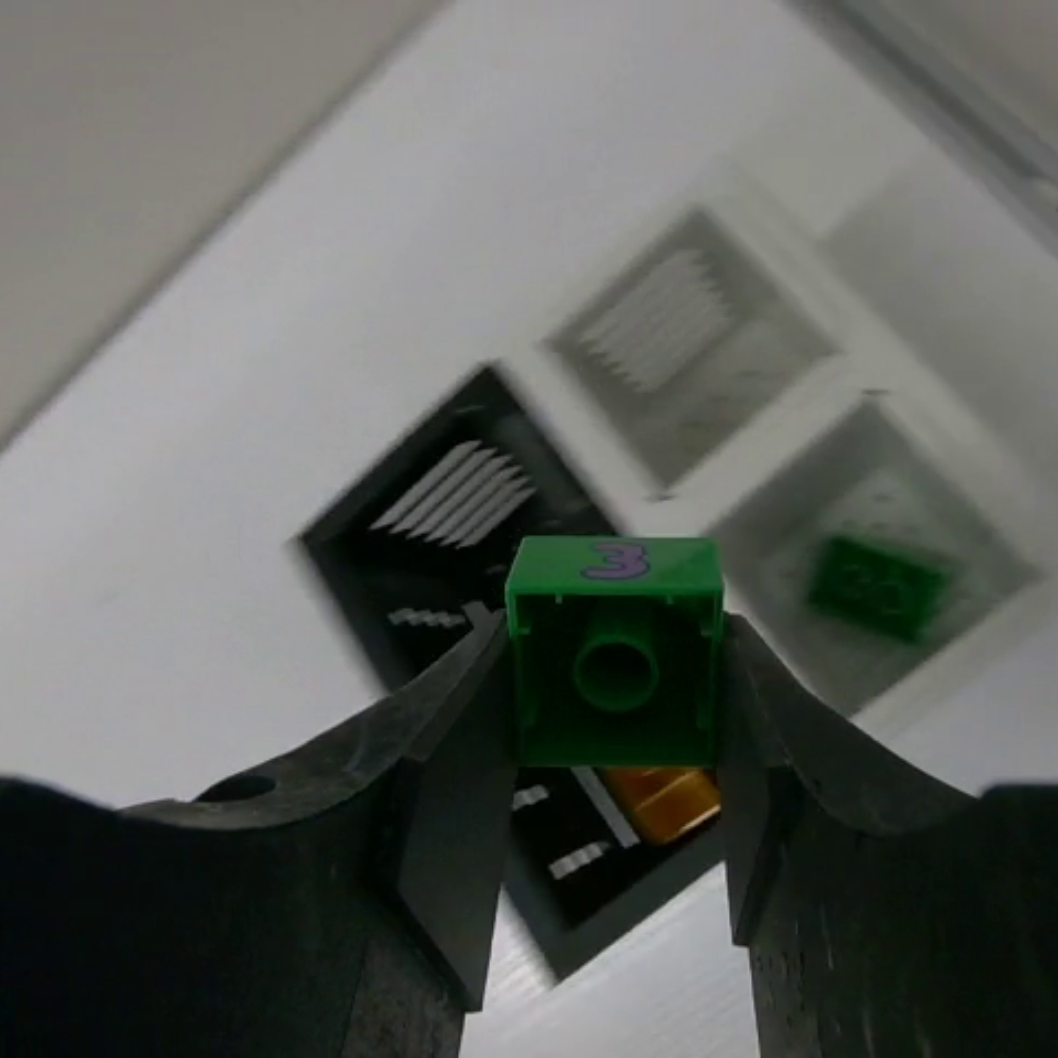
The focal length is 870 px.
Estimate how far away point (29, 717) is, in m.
0.541
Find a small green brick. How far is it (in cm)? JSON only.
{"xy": [616, 618], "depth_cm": 13.5}
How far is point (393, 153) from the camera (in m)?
0.521
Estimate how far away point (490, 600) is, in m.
0.419
